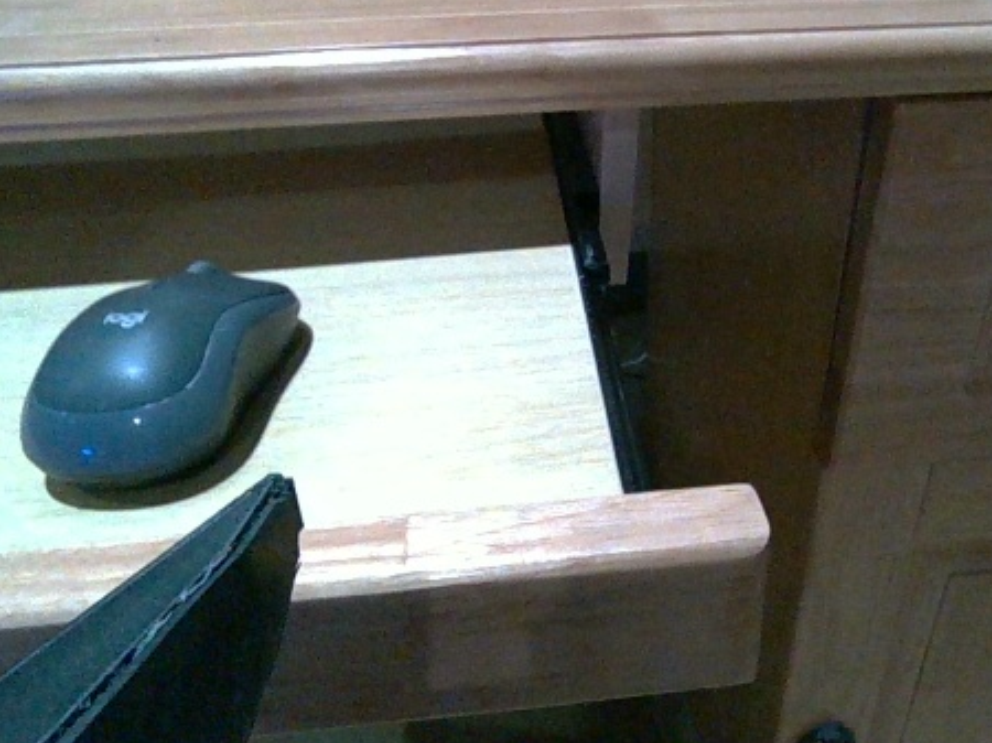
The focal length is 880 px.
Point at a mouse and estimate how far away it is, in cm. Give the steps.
Location: (164, 378)
Endpoints: (75, 320), (230, 426)
Span in pixels = √((230 − 75)² + (426 − 320)²) = 188 px
Real span ≈ 5.0 cm
Depth = focal length × real span / span in pixels = 880 × 5.0 / 188 = 23.4 cm
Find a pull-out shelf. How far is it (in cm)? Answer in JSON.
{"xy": [490, 395], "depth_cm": 25.5}
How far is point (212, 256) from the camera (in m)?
0.329
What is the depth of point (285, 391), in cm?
25.8
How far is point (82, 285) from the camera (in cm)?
31.4
